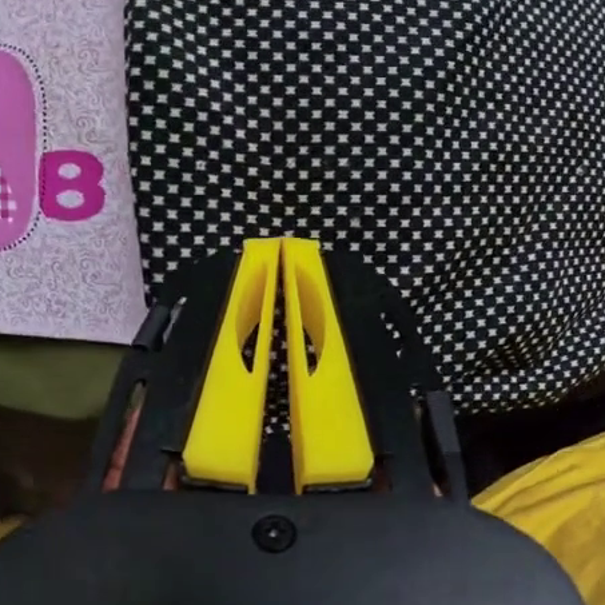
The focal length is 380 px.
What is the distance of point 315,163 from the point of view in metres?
0.20

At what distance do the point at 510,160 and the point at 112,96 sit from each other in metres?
0.25

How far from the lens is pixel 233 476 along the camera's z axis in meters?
0.07

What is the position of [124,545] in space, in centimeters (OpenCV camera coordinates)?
(-2.6, 3.8, 4.7)

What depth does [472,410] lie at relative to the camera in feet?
0.88

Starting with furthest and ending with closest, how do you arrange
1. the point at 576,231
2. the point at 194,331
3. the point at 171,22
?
the point at 576,231 → the point at 171,22 → the point at 194,331

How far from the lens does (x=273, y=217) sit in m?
0.20

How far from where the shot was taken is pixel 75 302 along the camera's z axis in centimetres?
20.6

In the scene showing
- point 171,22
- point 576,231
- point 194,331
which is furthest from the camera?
point 576,231

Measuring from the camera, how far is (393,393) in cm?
8.0

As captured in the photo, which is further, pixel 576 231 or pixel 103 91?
pixel 576 231

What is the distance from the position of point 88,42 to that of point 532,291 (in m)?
0.33

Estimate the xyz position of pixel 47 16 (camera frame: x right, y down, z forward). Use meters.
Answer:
(-0.152, -0.168, 0.148)

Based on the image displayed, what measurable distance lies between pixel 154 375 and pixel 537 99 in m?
0.28

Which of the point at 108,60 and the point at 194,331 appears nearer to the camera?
the point at 194,331

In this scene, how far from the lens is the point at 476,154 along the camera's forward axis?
0.21 m

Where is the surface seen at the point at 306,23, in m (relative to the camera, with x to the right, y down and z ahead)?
(0.005, -0.154, 0.172)

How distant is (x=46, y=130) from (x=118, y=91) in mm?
52

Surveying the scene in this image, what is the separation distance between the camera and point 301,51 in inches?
6.96

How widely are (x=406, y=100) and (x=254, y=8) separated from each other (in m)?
0.10

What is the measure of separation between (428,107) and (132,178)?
0.580ft

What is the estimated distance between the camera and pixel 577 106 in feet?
0.70

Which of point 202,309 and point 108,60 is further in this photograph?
point 108,60
